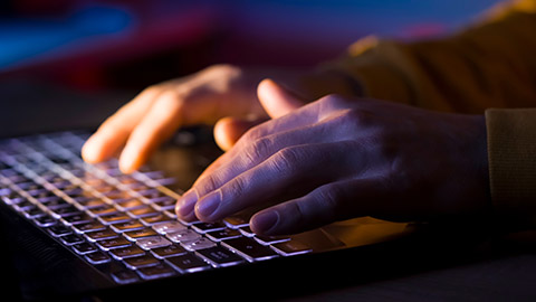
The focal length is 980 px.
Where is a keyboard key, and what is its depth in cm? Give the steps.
Pixel: (250, 248)
Endpoints: (222, 242), (276, 256)
Apparent size = sqrt((276 - 222)**2 + (256 - 242)**2) = 56 px
Physical size ~ 2.7 cm
Depth = focal length * physical size / apparent size = 980 * 2.7 / 56 = 47.2 cm
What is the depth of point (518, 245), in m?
0.508
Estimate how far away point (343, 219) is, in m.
0.500
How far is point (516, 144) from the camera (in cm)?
51.8
